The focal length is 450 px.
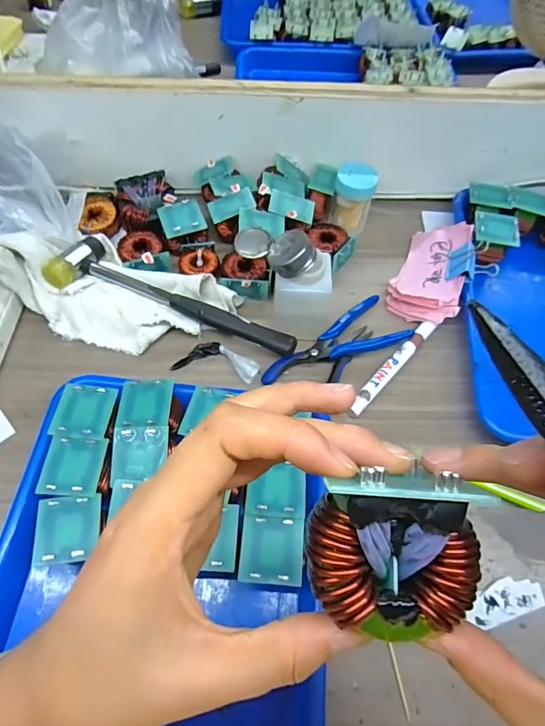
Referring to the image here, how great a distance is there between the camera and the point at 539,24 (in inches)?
21.49

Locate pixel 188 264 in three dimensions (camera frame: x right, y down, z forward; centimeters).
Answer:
(-9.2, -10.7, 48.6)

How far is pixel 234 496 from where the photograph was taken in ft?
0.60

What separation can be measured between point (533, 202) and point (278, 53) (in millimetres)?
458

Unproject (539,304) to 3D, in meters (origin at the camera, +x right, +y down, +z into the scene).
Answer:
(0.311, -0.068, 0.522)

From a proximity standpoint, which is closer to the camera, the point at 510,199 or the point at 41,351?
the point at 41,351

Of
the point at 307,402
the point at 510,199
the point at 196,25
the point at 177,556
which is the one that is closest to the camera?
the point at 177,556

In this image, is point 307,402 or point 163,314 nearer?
point 307,402

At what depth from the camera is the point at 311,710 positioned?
0.30m

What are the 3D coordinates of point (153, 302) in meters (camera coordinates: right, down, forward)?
(-0.124, -0.063, 0.467)

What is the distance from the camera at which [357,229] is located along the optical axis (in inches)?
21.52

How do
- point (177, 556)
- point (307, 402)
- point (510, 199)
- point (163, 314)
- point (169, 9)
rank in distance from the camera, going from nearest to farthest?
point (177, 556)
point (307, 402)
point (163, 314)
point (510, 199)
point (169, 9)

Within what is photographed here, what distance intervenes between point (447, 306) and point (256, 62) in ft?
1.71

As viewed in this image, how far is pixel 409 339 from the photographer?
0.46m

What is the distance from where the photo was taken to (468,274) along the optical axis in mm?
471

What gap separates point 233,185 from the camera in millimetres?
501

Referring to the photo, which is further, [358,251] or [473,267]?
[358,251]

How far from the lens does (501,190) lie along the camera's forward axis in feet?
1.73

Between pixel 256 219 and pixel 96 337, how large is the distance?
0.689 ft

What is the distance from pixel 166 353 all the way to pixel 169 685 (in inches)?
14.07

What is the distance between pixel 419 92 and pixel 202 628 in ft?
1.77

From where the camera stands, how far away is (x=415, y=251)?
0.53 m

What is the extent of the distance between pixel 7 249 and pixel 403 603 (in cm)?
46.3
